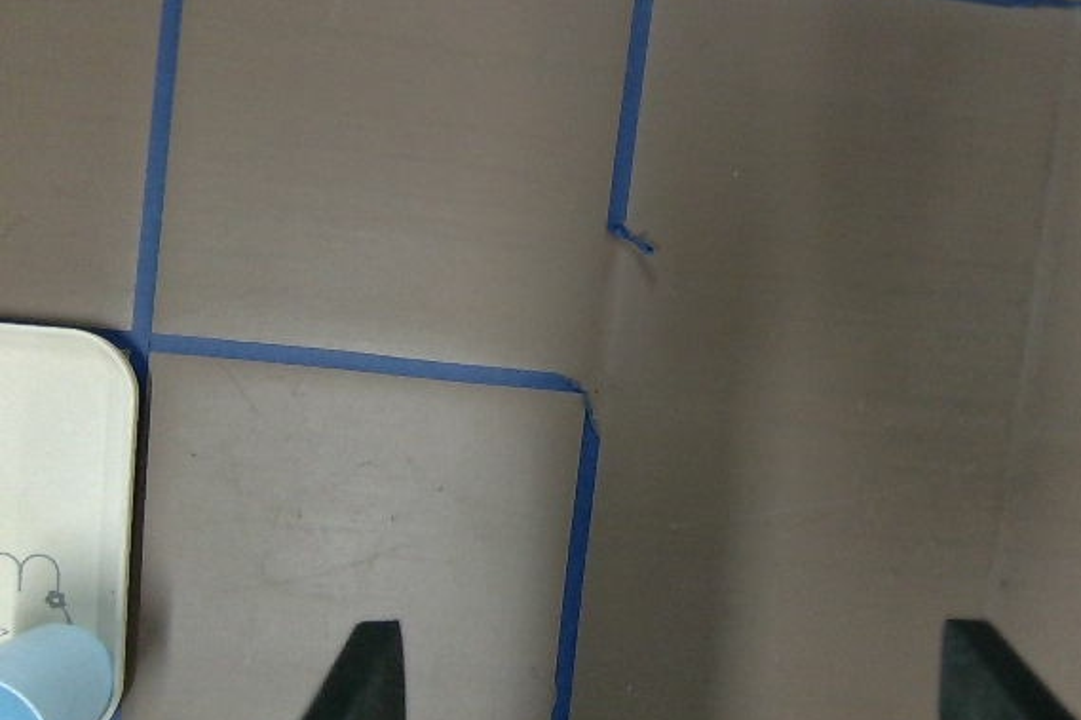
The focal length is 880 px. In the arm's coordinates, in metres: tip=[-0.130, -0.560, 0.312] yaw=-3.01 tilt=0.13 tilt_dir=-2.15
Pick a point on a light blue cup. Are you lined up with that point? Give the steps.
Light blue cup: pixel (57, 673)
Where the gripper would land: (590, 419)
Gap right in the picture ~ -0.260 m
Gap up in the picture ~ -0.109 m
Picture right, in the arm's axes = (cos(yaw), sin(yaw)) = (cos(-3.01), sin(-3.01)) = (-0.991, -0.131)
Picture up, in the arm's axes = (-sin(yaw), cos(yaw)) = (0.131, -0.991)
Move = gap right * picture right + gap up * picture up = -0.260 * (-0.991, -0.131) + (-0.109) * (0.131, -0.991) = (0.243, 0.142) m
Goal = tip + move = (-0.130, -0.560) + (0.243, 0.142) = (0.113, -0.418) m
Distance to move = sqrt(0.243**2 + 0.142**2) = 0.281 m
Lined up (within 0.02 m)? 0.281 >= 0.02, so no
